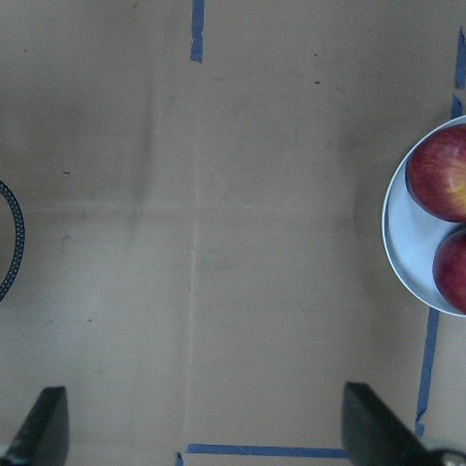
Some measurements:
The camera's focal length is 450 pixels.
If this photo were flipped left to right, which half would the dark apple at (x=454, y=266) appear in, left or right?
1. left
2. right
1
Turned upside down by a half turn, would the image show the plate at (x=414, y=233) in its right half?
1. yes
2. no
2
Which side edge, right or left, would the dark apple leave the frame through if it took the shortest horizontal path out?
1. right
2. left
1
